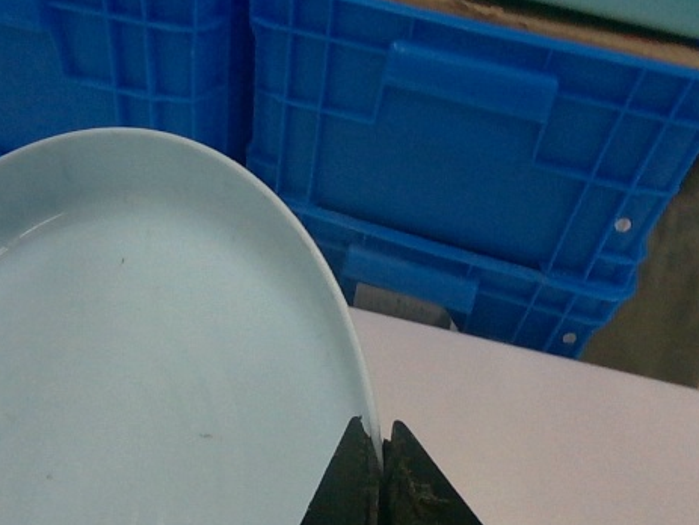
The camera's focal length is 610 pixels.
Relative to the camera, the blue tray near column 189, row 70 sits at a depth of three hundred ninety-seven millimetres.
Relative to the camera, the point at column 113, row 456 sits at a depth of one hundred thirty-two millimetres.
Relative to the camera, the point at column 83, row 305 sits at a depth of one hundred fifty-five millimetres.
